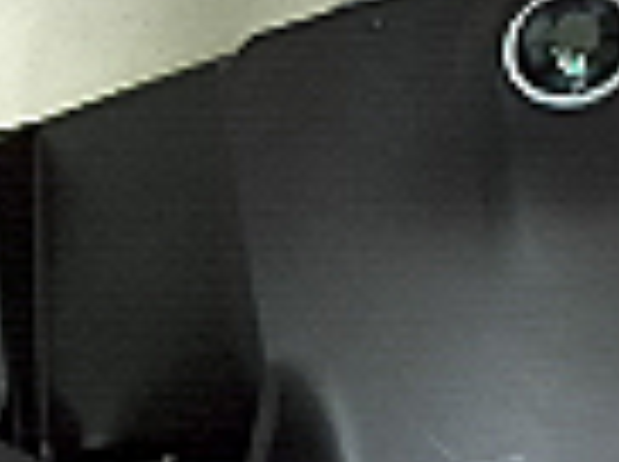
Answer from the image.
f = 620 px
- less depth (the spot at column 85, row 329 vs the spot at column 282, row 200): The spot at column 282, row 200
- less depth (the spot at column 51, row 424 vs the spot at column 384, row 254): The spot at column 384, row 254
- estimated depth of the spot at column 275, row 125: 13 inches
